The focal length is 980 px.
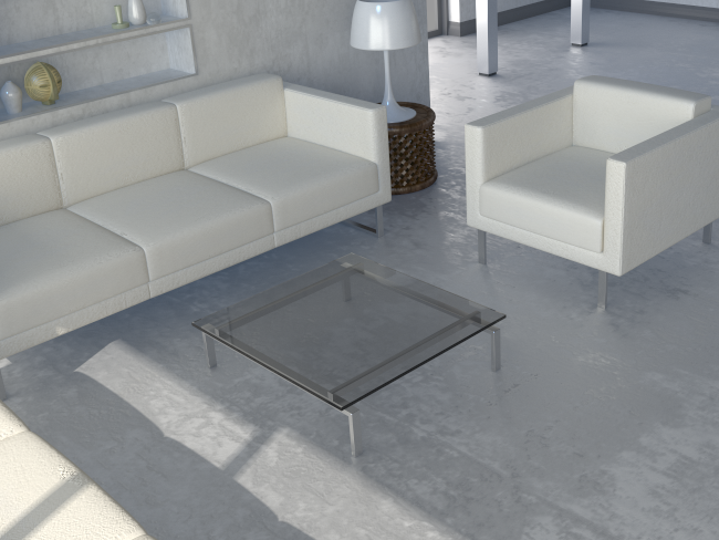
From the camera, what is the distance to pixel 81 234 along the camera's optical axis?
3628mm

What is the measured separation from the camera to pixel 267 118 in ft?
14.7

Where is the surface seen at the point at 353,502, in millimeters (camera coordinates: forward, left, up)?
(2744, 15, -640)

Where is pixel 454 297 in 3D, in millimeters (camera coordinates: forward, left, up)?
(3391, -328, -93)

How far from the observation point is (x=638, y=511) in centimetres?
262

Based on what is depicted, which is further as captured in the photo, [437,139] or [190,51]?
[437,139]

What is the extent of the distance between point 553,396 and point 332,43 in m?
2.48

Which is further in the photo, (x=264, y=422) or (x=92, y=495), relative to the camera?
(x=264, y=422)

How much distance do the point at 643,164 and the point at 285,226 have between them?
4.63 ft

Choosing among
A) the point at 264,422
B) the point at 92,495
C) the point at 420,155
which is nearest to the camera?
the point at 92,495

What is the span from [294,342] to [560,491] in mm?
968

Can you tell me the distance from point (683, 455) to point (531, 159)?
5.24 feet

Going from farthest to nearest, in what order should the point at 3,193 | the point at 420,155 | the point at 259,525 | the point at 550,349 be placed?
the point at 420,155 > the point at 3,193 > the point at 550,349 > the point at 259,525

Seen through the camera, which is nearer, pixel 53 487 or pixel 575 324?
pixel 53 487

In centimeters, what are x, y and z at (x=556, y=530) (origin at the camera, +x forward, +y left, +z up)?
(258, -52, -68)

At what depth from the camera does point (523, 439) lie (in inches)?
116

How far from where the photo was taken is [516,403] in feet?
10.2

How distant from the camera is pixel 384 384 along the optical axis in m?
2.93

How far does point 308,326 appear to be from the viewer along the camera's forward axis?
129 inches

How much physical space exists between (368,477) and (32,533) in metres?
1.00

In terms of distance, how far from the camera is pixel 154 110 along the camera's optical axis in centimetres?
409

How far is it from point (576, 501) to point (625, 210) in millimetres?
1164

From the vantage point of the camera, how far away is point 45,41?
160 inches
